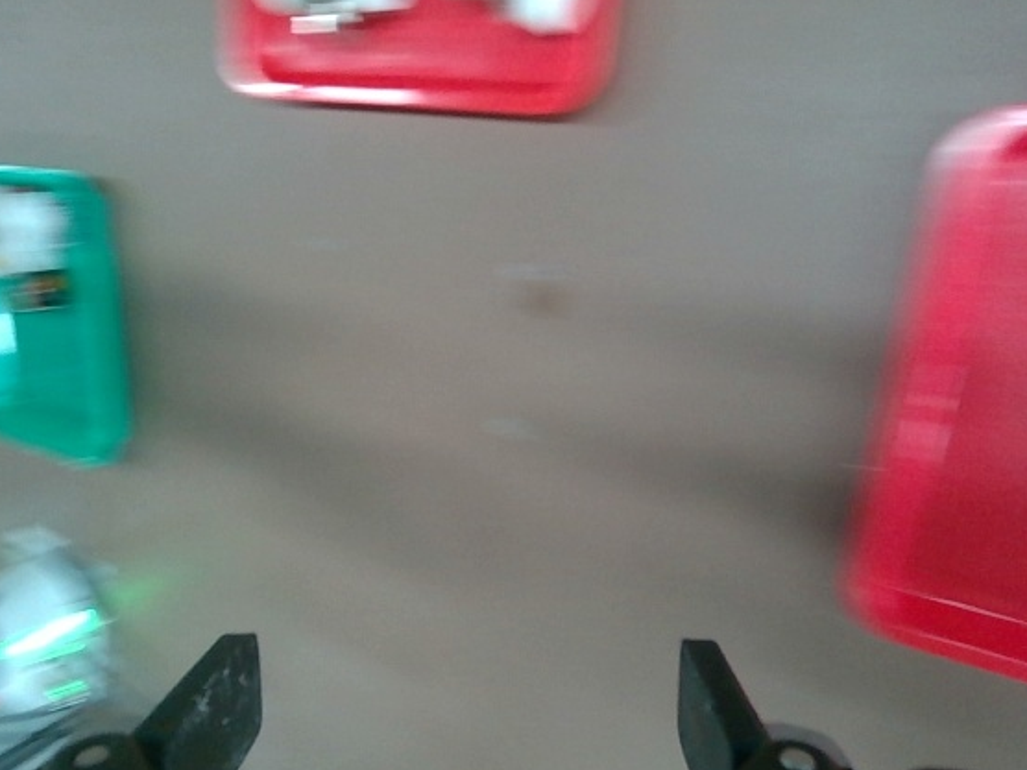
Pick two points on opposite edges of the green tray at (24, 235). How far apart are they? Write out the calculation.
Physical size: about 33.3 cm
Edge pixels: (18, 169), (47, 452)
Apparent size = sqrt((47 - 18)^2 + (452 - 169)^2) = 284 px
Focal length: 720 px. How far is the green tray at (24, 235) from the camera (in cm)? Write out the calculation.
Distance = focal length * physical size / apparent size = 720 * 33.3 / 284 = 84.4 cm
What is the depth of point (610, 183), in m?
0.518
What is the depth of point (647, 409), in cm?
54.6
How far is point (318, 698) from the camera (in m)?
0.805
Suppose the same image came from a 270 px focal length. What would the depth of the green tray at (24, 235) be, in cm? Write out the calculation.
Distance = focal length * physical size / apparent size = 270 * 33.3 / 284 = 31.7 cm
